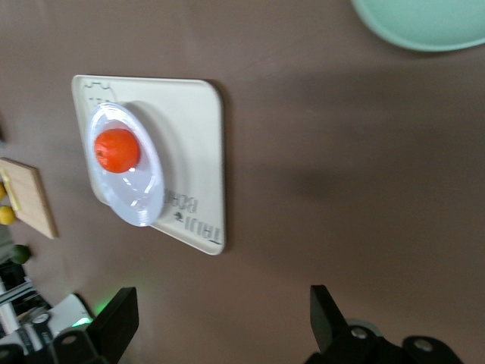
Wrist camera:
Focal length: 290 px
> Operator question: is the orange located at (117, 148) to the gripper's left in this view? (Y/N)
Y
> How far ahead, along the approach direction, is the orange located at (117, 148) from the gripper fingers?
about 12.8 inches
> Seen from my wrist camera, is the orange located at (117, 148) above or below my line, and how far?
3.1 inches up
